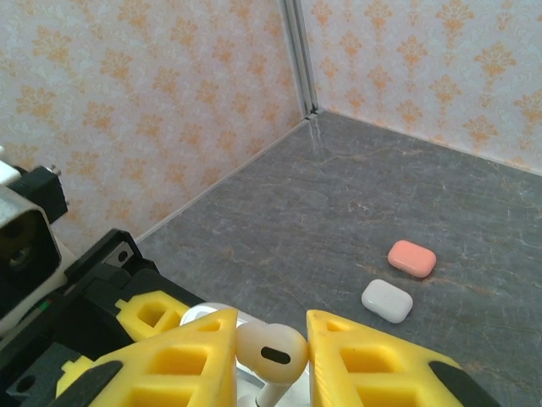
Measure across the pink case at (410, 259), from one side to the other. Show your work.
Actual span ~ 4.4 cm
Opposite edges: (405, 272), (418, 244)
Span in pixels = sqrt((418 - 405)**2 + (272 - 244)**2) = 31 px
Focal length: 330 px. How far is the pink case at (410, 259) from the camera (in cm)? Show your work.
Distance from the camera = focal length * actual span / span in pixels = 330 * 4.4 / 31 = 46.8 cm
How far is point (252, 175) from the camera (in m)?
0.719
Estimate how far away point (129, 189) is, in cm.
68.9
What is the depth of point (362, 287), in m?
0.464
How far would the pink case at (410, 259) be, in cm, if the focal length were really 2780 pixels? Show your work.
Distance from the camera = focal length * actual span / span in pixels = 2780 * 4.4 / 31 = 394.6 cm
